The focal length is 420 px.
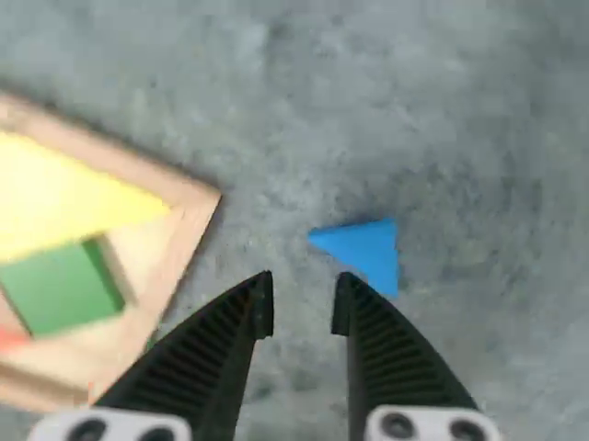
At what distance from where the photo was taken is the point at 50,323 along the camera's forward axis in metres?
0.166

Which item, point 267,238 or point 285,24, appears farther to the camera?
point 267,238

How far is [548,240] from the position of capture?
187mm

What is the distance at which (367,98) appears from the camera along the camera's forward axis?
0.529ft

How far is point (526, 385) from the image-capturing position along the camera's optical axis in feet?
0.697

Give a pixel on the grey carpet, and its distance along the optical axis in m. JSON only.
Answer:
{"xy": [460, 111], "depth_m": 0.166}

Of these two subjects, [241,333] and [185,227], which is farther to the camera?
[185,227]

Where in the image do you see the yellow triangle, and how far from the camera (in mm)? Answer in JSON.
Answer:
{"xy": [64, 208], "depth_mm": 156}

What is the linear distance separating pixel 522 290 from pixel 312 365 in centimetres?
10.3

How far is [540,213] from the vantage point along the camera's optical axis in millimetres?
183

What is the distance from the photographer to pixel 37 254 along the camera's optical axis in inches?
6.19

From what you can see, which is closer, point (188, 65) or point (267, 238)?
point (188, 65)

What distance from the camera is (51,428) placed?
0.229 feet

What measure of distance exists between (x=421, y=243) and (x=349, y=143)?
0.181 ft

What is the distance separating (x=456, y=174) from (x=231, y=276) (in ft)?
0.341

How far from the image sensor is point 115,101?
0.504 feet

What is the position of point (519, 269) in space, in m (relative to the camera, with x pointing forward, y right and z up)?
(0.191, 0.104, -0.025)

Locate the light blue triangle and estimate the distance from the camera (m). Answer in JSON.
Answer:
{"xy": [363, 250], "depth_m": 0.173}

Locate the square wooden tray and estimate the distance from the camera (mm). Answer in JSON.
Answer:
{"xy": [192, 194], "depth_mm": 158}

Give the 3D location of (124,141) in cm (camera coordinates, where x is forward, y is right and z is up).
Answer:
(15.8, -6.2, 2.8)

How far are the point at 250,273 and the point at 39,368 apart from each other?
0.100 meters
